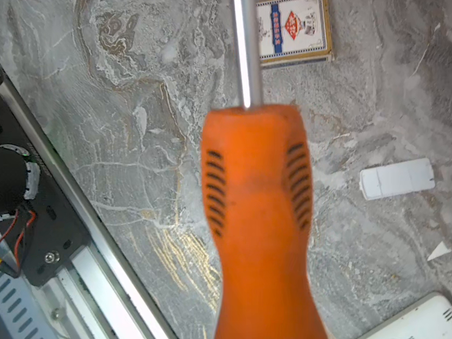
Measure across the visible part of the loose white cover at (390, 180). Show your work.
Physical span ≈ 6.2 cm
Edges: (360, 186), (433, 172)
Span in the image = √((433 - 360)² + (186 - 172)²) = 74 px
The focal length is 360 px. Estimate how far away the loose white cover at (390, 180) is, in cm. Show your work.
Depth = focal length × physical span / span in the image = 360 × 6.2 / 74 = 30.2 cm
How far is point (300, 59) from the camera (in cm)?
32.7
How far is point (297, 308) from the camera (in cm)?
7.2
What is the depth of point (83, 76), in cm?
38.3
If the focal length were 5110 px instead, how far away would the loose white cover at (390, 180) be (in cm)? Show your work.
Depth = focal length × physical span / span in the image = 5110 × 6.2 / 74 = 428.1 cm
